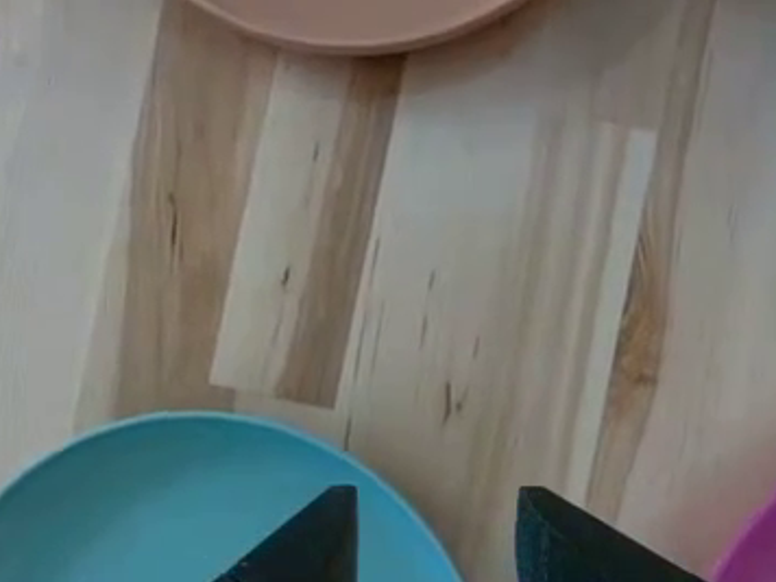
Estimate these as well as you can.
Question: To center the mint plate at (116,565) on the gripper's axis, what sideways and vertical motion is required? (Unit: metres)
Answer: 0.101 metres left and 0.081 metres down.

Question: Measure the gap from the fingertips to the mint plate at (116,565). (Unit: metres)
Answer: 0.170 metres.

